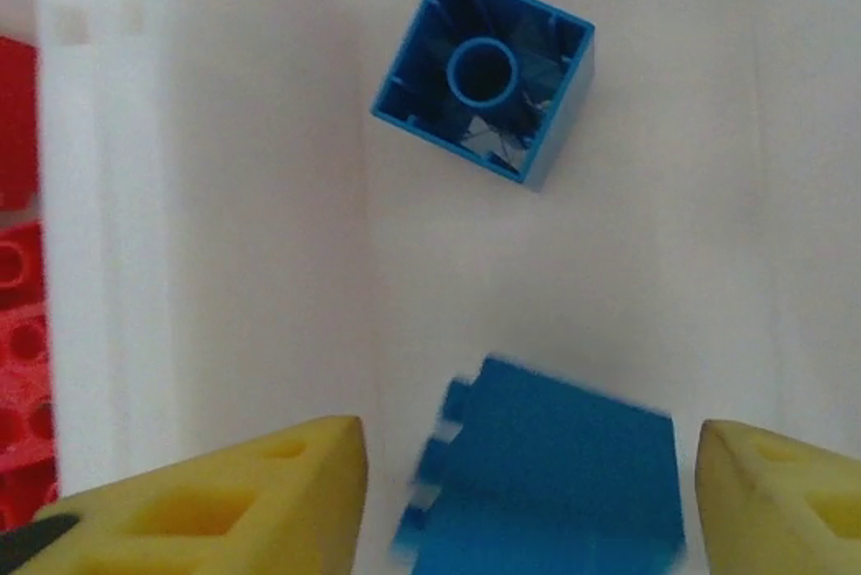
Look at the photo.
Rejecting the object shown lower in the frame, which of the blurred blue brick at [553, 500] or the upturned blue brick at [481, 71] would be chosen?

the upturned blue brick

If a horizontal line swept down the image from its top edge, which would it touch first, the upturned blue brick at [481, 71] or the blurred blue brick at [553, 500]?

the upturned blue brick

